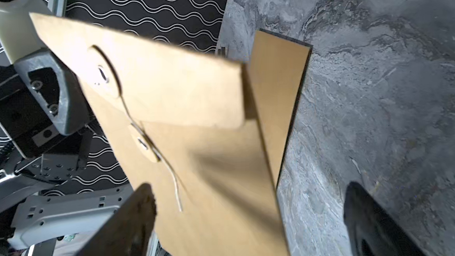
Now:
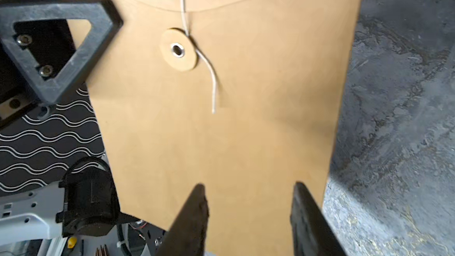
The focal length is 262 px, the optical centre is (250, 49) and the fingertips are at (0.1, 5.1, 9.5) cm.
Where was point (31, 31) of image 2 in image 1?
[40, 77]
